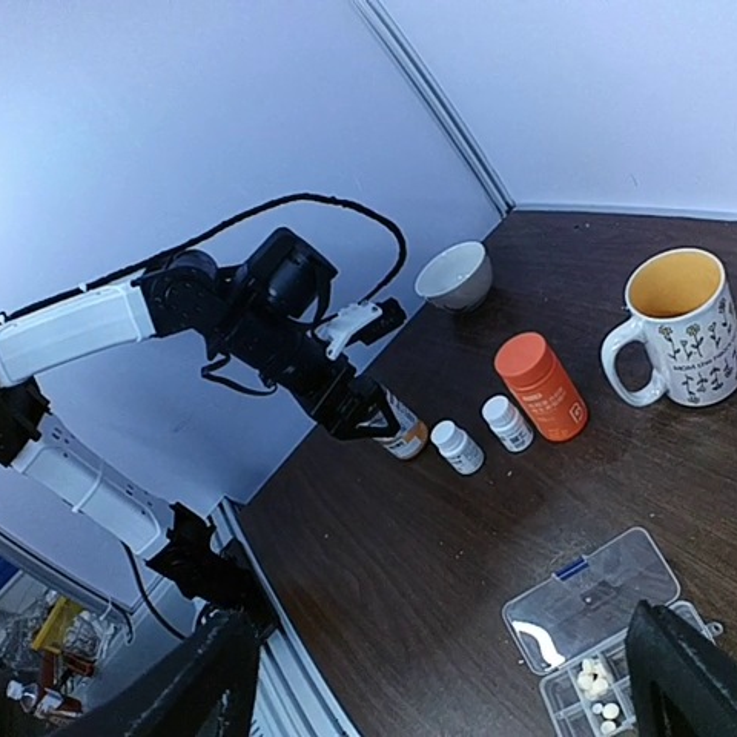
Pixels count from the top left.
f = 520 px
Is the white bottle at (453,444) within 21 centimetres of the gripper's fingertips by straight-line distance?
no
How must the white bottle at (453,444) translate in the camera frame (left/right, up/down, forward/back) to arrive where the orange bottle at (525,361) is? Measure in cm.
right 6.0 centimetres / up 8.3 centimetres / back 7.0 centimetres
